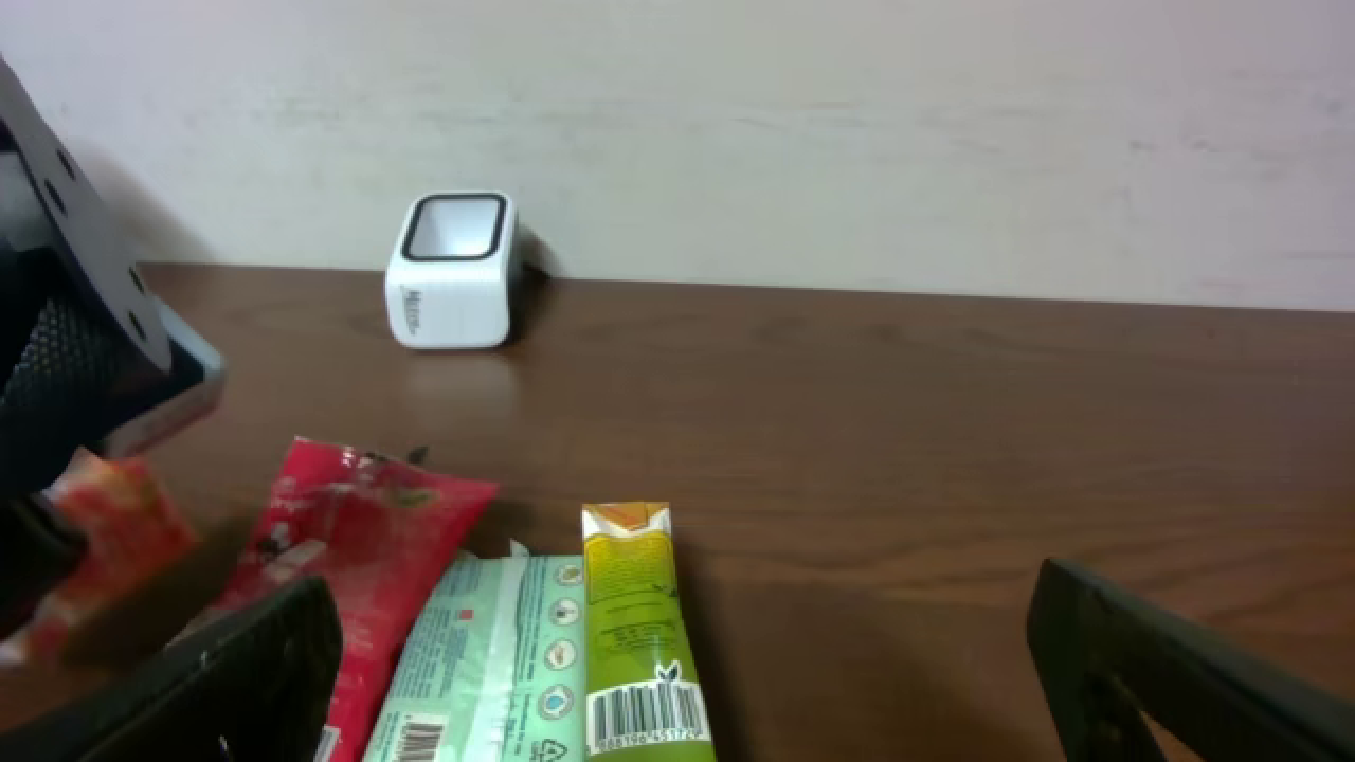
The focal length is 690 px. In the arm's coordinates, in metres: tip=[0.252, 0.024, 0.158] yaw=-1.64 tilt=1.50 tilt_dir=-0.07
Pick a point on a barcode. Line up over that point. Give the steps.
Barcode: pixel (642, 712)
Going straight down, the gripper lands: below the image
Error right in the image ≈ -0.011 m
Error up in the image ≈ 0.062 m
Image right, in the arm's axes = (cos(yaw), sin(yaw)) = (cos(-1.64), sin(-1.64)) = (-0.069, -0.998)
Image up, in the arm's axes = (-sin(yaw), cos(yaw)) = (0.998, -0.069)
Move = error right × image right + error up × image up = -0.011 × (-0.069, -0.998) + 0.062 × (0.998, -0.069) = (0.063, 0.007) m
Goal = tip + move = (0.252, 0.024) + (0.063, 0.007) = (0.315, 0.031) m
Distance to move = √(0.063² + 0.007²) = 0.063 m
Lined up before moving (within 0.02 m)? 0.063 ≥ 0.02, so no
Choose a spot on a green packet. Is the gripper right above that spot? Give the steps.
Green packet: pixel (488, 686)
Going straight down, the gripper lands: below the image
Error right in the image ≈ -0.070 m
Error up in the image ≈ 0.096 m
Image right, in the arm's axes = (cos(yaw), sin(yaw)) = (cos(-1.64), sin(-1.64)) = (-0.069, -0.998)
Image up, in the arm's axes = (-sin(yaw), cos(yaw)) = (0.998, -0.069)
Move = error right × image right + error up × image up = -0.070 × (-0.069, -0.998) + 0.096 × (0.998, -0.069) = (0.101, 0.063) m
Goal = tip + move = (0.252, 0.024) + (0.101, 0.063) = (0.353, 0.087) m
Distance to move = √(0.101² + 0.063²) = 0.119 m
Lined up (within 0.02 m)? 0.119 ≥ 0.02, so no
